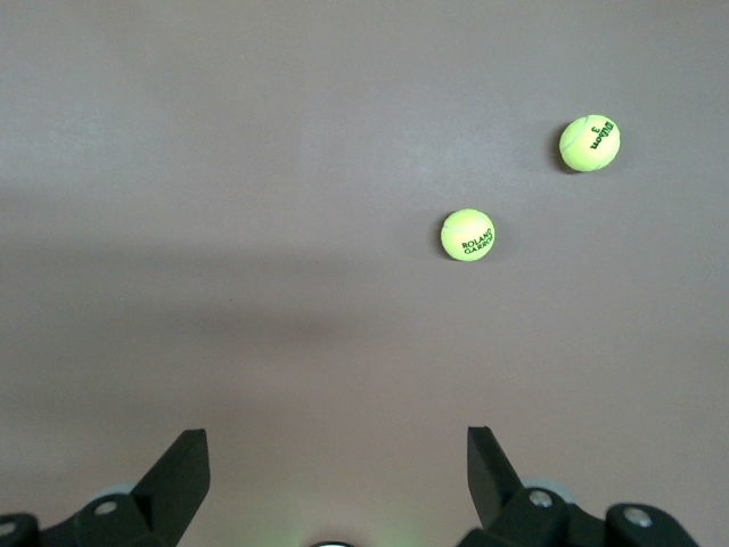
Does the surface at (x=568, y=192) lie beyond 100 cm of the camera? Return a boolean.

False

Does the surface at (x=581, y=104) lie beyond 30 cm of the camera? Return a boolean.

True

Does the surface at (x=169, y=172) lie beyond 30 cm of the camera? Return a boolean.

True

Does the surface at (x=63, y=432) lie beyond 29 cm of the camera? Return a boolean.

True

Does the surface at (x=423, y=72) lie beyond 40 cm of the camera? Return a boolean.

True

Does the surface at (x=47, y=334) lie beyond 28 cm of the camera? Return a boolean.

True

